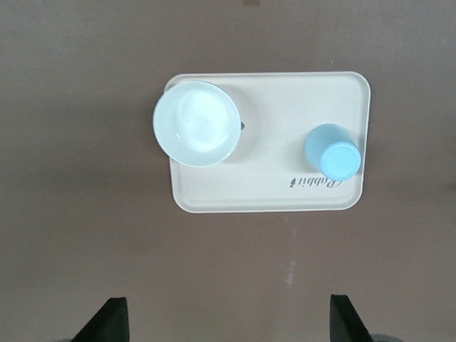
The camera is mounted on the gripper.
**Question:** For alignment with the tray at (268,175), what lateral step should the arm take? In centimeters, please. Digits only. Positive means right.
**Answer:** 3.6

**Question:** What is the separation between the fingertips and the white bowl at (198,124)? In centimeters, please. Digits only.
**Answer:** 37.3

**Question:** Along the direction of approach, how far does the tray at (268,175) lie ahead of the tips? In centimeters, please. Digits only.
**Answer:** 38.9

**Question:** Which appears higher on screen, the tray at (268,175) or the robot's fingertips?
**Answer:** the tray at (268,175)

